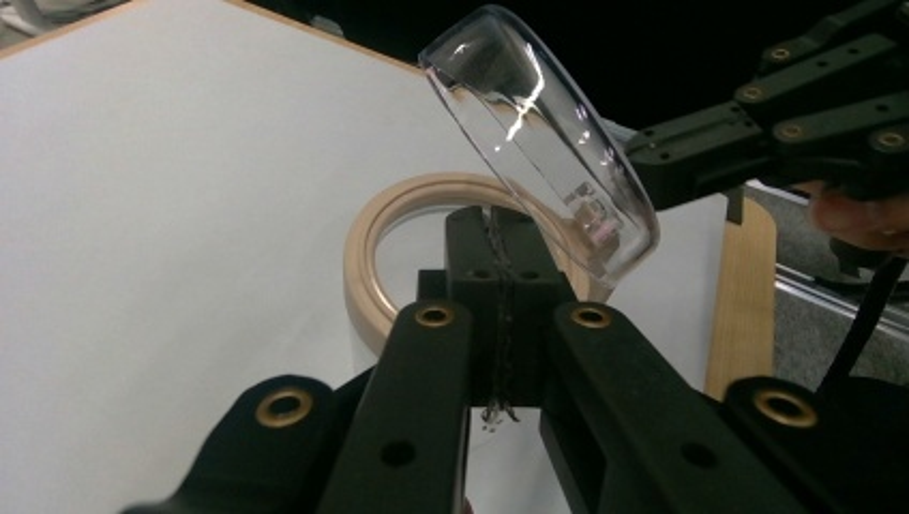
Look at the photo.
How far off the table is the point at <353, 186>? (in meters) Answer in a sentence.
Relative to the table, the height of the point at <353, 186> is 0.000 m.
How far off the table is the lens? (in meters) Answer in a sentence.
The lens's height over the table is 0.211 m.
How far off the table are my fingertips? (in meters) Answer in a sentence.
To bring its tips level with the table, the hand must descend 0.131 m.
